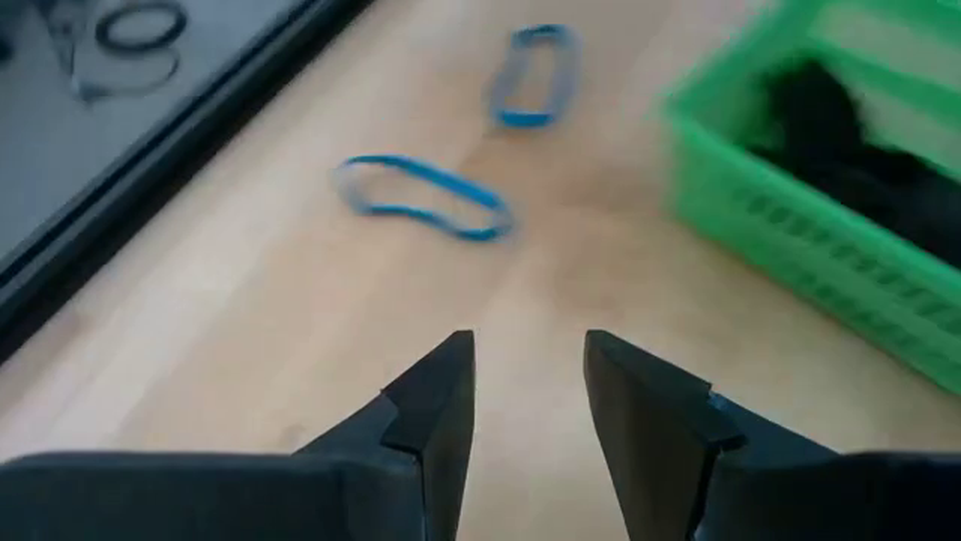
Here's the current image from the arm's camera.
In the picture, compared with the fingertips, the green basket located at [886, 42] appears higher.
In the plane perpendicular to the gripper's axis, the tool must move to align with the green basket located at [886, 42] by 0.147 m right and 0.077 m up.
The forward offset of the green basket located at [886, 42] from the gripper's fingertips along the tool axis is 0.113 m.
